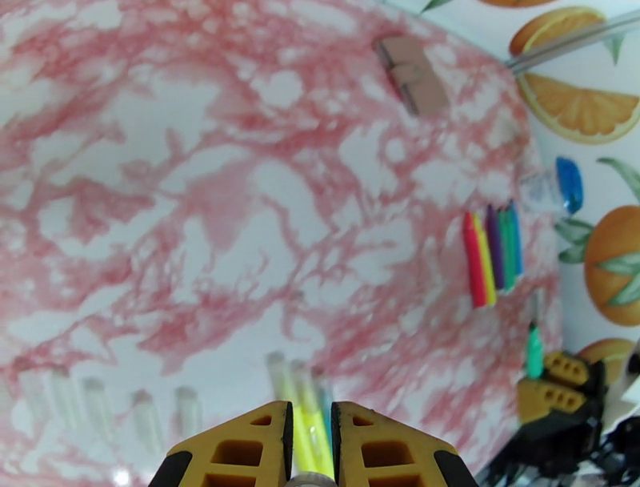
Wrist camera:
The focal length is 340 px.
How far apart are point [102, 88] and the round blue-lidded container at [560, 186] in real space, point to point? approx. 57.7 cm
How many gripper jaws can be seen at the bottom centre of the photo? Two jaws
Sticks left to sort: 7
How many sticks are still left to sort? There are 7 sticks left to sort.
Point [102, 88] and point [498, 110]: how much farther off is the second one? approx. 29.8 cm
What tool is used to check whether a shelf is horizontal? A spirit level
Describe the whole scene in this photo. A yellow and black gripper reaches over a red and white marbled surface, with blurry yellow sticks near its jaws. Colourful sticks, a brown object, a clear container with a blue lid and a green-handled item lie toward the right, and a row of pale translucent pieces is at the lower left. Beyond the surface is a white background printed with fruit and leaves.
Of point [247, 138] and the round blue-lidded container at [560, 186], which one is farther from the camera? the round blue-lidded container at [560, 186]
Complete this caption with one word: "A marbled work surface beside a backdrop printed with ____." Oranges
